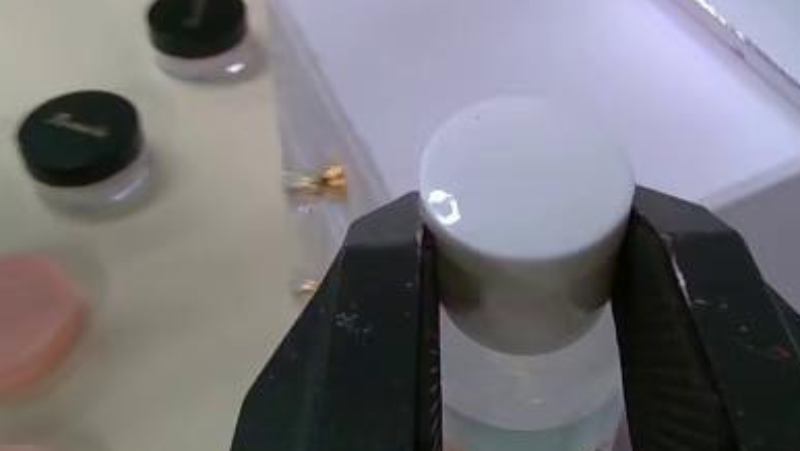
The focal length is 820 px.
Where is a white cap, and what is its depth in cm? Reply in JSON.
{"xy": [526, 189], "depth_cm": 8.9}
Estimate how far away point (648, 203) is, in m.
0.088
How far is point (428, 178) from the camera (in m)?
0.090
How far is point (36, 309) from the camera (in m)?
0.306
